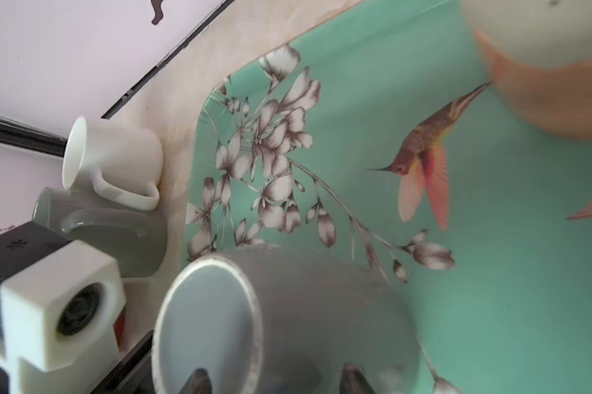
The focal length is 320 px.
### What's the approach-axis offset to the gray mug seen at column 123, row 232 from the fingertips?
Approximately 21.7 centimetres

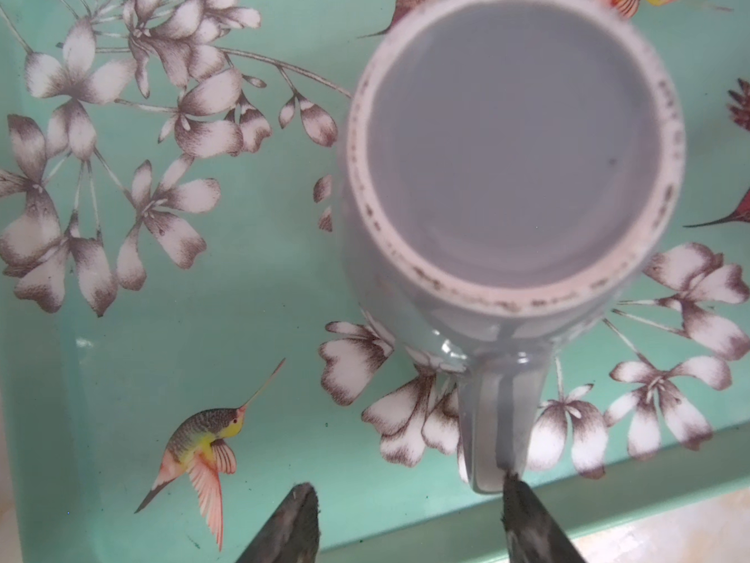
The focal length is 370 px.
### What's the approach-axis offset to the green flowered tray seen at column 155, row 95 from the fingertips?
Approximately 13.6 centimetres

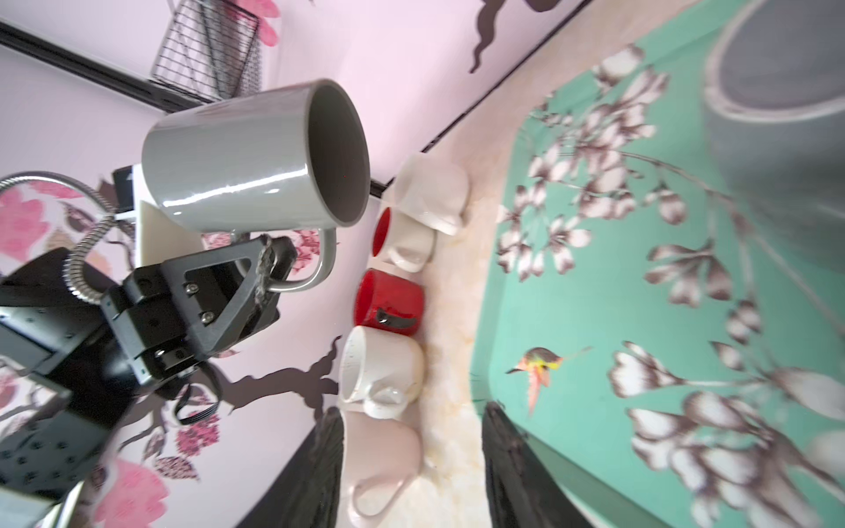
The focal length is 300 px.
### What's the approach-axis offset to the handle seen at column 374, row 482 from the fingertips?
Approximately 11.9 centimetres

